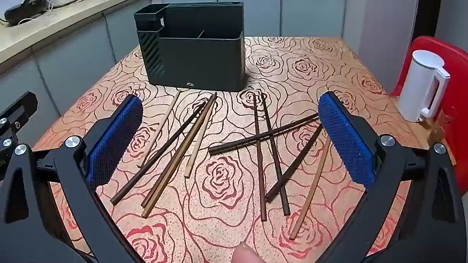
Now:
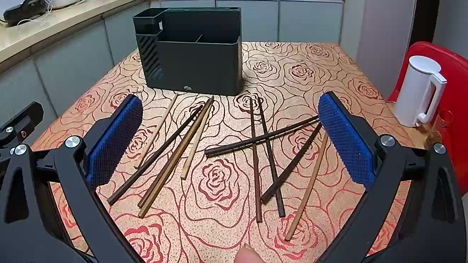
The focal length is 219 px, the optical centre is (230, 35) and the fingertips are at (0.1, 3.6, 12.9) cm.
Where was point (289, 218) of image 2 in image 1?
[293, 216]
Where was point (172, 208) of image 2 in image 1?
[176, 208]
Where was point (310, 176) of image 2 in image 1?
[315, 174]
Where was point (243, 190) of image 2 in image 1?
[248, 188]
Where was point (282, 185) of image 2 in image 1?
[286, 182]
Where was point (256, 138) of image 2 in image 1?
[260, 135]
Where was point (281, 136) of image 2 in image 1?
[285, 132]
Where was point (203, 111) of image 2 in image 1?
[207, 107]
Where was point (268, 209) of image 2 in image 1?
[272, 207]
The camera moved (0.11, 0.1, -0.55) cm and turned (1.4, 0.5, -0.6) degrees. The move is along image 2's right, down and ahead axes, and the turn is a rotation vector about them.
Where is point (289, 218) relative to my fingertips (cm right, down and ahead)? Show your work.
In image 1: (293, 216)
Lens distortion: too large to triangulate
Depth by eye ≈ 17.5 cm
Right of the camera ≈ 6.6 cm
Down from the camera ≈ 20.7 cm
From the fingertips = (right, down, depth) - fingertips = (6.6, 20.7, 17.5) - (0.1, 3.6, 12.9) = (6.5, 17.1, 4.6) cm
Is that point where the fingertips would close? no
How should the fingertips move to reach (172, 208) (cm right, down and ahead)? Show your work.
In image 1: (176, 208)
Lens distortion: too large to triangulate
Depth by eye ≈ 19.1 cm
Right of the camera ≈ -6.9 cm
Down from the camera ≈ 20.5 cm
From the fingertips = (right, down, depth) - fingertips = (-6.9, 20.5, 19.1) - (0.1, 3.6, 12.9) = (-7.0, 16.9, 6.2) cm
Is that point where the fingertips would close? no
